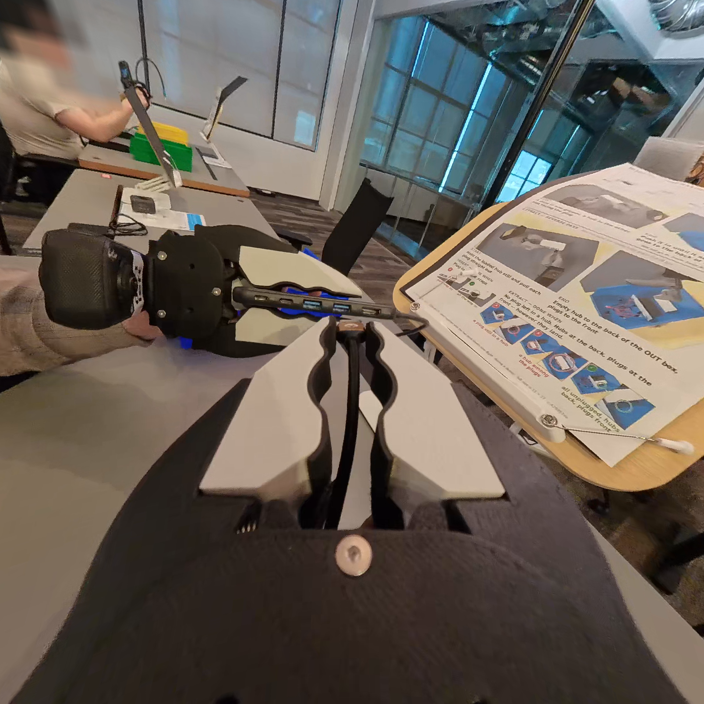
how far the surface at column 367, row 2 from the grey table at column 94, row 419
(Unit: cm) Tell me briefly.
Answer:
The distance is about 573.5cm.
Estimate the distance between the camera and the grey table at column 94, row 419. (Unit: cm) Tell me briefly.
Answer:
It's roughly 33.0cm from the lens.
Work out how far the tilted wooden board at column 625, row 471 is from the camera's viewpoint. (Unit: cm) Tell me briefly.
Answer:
About 23.7cm.
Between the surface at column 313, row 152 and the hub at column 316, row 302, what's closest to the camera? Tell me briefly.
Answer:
It's the hub at column 316, row 302.
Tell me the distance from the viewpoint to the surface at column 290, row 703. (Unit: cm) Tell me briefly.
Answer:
Around 3.6cm.
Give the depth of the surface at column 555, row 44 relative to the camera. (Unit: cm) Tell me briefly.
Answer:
379.2cm or so.
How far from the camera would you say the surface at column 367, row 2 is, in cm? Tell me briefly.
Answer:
379.9cm or so.
